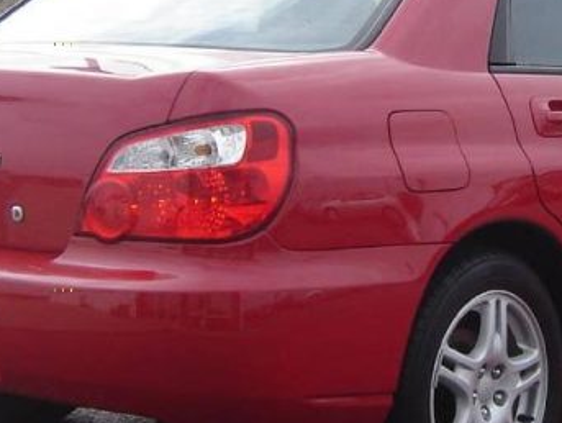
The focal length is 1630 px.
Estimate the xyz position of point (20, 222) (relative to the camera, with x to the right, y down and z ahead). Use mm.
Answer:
(-572, 23, 3640)

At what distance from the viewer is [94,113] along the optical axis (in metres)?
3.57

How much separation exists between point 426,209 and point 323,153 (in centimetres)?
31

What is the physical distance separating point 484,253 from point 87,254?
3.24 ft

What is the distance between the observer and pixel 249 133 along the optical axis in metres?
3.48

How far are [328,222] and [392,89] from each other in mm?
403

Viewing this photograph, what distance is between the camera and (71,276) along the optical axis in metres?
3.50

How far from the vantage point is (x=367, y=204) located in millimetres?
3591

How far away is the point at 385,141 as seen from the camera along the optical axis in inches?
145

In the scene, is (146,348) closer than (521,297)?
Yes

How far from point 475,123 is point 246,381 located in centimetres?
90

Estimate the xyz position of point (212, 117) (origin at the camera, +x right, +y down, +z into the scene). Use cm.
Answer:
(-15, -20, 349)

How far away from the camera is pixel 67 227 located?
3572 millimetres

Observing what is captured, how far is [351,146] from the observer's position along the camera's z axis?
3.61m

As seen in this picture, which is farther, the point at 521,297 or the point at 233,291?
the point at 521,297

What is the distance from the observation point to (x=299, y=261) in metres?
3.49

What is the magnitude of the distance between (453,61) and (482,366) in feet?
2.45

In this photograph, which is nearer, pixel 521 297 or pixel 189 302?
pixel 189 302

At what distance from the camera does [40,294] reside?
3.50 metres

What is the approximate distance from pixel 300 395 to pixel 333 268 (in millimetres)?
286

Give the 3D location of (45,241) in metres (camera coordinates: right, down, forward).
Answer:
(-0.51, 0.07, 3.60)
